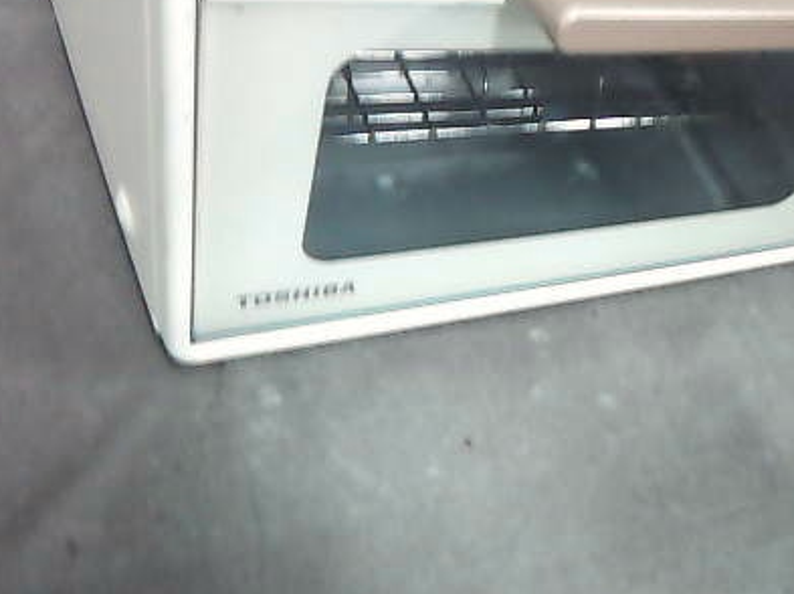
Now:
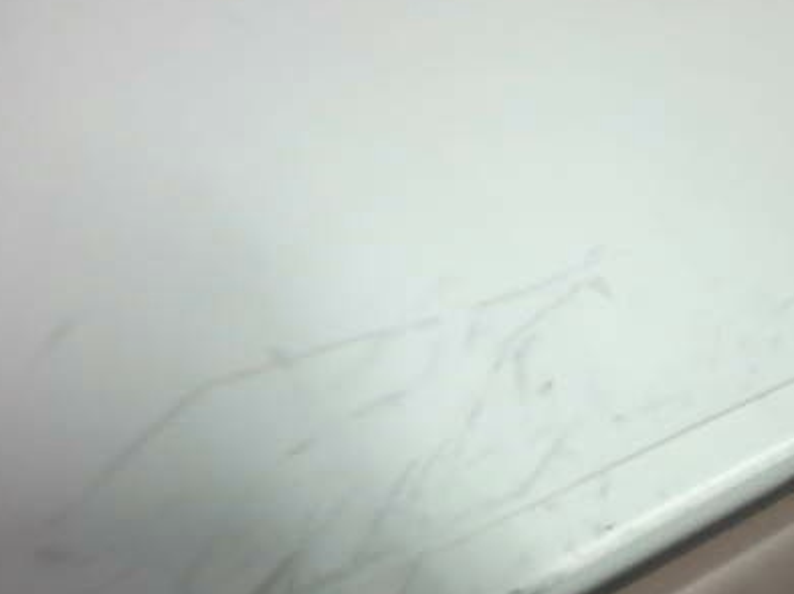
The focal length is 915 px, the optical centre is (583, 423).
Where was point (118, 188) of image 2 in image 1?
out of view
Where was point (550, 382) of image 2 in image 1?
out of view
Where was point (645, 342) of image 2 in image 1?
out of view
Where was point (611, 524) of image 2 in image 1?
out of view
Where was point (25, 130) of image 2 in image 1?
out of view
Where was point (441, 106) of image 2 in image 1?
out of view
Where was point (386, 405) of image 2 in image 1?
out of view
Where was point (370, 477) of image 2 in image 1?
out of view
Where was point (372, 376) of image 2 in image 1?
out of view
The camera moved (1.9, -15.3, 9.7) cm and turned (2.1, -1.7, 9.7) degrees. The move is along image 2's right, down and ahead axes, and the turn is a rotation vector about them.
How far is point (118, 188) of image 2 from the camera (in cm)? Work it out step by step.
In image 1: out of view, so can't triangulate
Depth ~ 17.3 cm
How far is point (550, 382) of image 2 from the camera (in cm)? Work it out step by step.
In image 1: out of view, so can't triangulate
Depth ~ 17.1 cm
